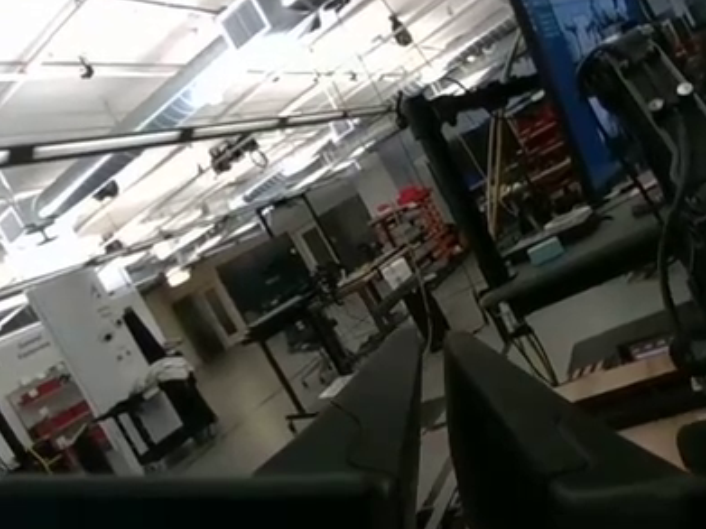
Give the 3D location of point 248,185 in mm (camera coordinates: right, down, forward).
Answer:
(-871, -667, 4932)

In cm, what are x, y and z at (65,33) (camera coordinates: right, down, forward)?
(-156.4, -126.3, 321.3)

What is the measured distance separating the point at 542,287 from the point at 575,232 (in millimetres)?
161

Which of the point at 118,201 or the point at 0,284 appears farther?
the point at 118,201

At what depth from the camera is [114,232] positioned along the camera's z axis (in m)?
4.759

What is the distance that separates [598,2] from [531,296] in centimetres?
58.1

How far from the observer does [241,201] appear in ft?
16.192

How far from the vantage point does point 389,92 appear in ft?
15.882

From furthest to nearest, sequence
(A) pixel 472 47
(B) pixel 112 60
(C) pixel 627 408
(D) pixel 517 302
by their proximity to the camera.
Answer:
1. (A) pixel 472 47
2. (B) pixel 112 60
3. (D) pixel 517 302
4. (C) pixel 627 408

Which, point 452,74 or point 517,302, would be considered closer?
point 517,302

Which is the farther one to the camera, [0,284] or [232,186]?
[232,186]

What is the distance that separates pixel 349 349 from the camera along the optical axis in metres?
4.595

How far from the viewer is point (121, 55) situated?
3.695 m

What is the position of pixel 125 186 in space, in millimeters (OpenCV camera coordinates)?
(-1830, -628, 4776)

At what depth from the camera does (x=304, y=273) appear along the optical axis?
4.520 metres

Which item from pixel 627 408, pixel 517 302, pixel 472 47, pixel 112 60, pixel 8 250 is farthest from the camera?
pixel 472 47

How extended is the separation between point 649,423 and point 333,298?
3917 millimetres

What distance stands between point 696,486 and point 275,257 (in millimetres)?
4492

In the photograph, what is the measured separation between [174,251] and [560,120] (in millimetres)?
4369

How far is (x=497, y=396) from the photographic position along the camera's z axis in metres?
0.076

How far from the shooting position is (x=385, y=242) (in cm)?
495.1

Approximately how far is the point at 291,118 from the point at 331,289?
4.652 feet

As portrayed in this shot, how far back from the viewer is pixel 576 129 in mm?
869
